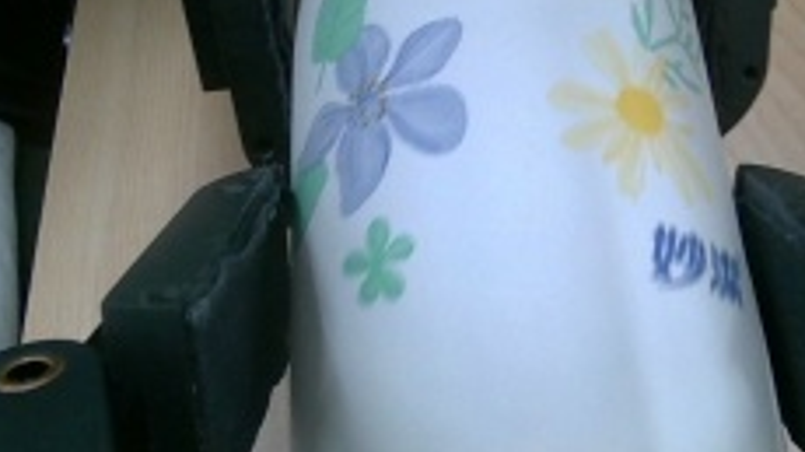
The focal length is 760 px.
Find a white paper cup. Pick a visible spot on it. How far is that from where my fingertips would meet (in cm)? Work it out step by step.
Where the fingertips would meet: at (505, 236), depth ≈ 11.2 cm
White paper cup: at (537, 432), depth ≈ 6.3 cm
Forward = object depth - fingertip depth = 6.3 - 11.2 = -4.9 cm
Right of the fingertips ≈ -0.1 cm
Down from the fingertips ≈ 1.3 cm
Straight-line distance = √(forward² + right² + down²) = √((-4.9)² + (-0.1)² + 1.3²) = 5.1 cm
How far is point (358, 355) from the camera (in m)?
0.072
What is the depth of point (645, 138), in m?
0.076
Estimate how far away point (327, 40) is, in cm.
8.8
